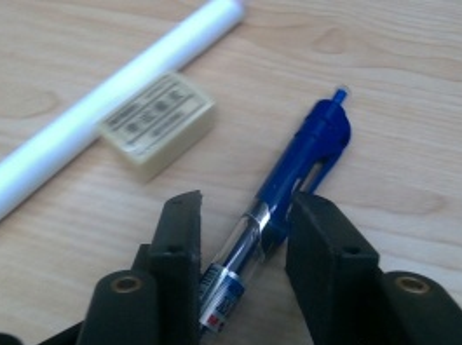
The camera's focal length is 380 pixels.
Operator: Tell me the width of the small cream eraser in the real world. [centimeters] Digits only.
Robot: 3.2
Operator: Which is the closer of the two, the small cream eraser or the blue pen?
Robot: blue pen
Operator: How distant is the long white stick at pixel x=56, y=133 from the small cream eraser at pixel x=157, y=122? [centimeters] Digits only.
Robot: 3.2
